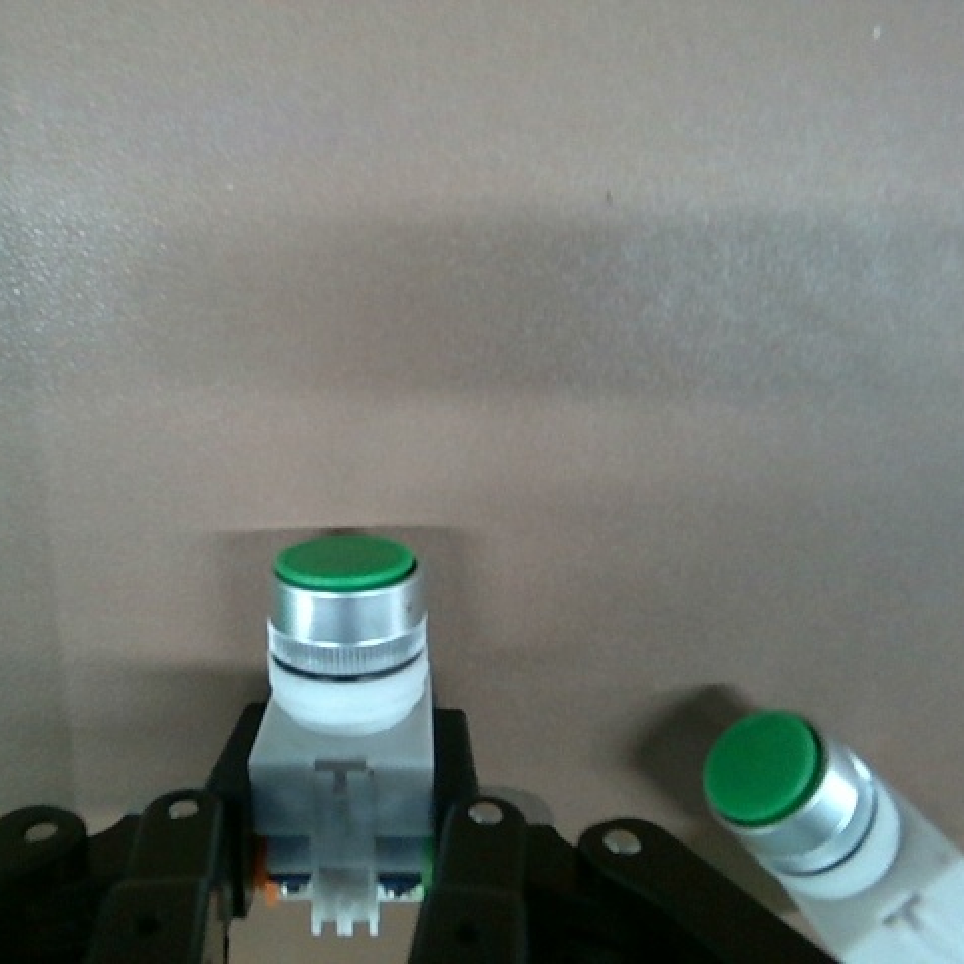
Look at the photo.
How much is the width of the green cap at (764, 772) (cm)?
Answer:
2.4 cm
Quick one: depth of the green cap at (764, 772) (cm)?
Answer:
14.9 cm
